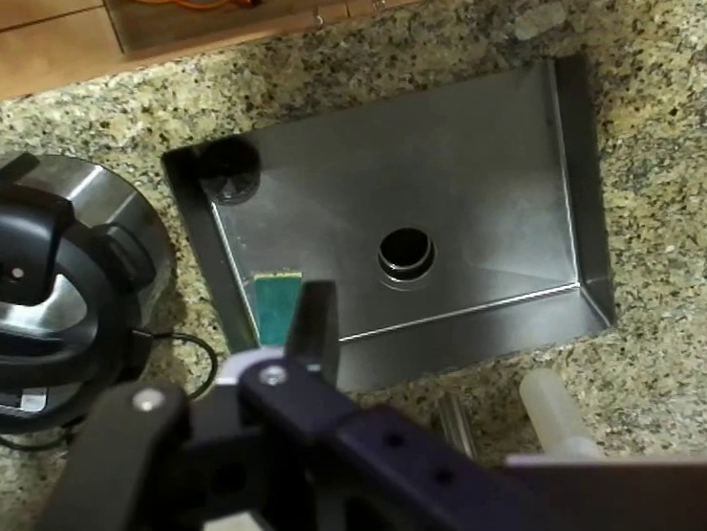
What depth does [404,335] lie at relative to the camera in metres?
1.066

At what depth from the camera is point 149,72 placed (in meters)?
0.772

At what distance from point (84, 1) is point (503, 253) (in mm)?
911

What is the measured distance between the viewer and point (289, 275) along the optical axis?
40.89 inches

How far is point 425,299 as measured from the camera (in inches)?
42.22

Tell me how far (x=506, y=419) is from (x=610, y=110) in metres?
0.451

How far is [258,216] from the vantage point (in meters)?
1.004

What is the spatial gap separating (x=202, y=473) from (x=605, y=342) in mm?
913

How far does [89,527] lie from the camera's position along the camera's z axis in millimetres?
86

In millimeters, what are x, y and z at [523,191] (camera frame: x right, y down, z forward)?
(244, -106, 990)

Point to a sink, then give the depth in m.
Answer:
[472, 162], 0.973 m

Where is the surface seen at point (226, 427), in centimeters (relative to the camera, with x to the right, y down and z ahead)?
(-2.0, 2.6, 11.4)

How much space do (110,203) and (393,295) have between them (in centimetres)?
47.2

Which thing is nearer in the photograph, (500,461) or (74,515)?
(74,515)

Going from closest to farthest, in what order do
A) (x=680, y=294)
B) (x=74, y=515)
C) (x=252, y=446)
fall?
(x=74, y=515), (x=252, y=446), (x=680, y=294)

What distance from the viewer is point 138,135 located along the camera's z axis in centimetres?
80.0

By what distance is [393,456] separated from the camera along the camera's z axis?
0.090 metres

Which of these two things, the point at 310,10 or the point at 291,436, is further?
the point at 310,10
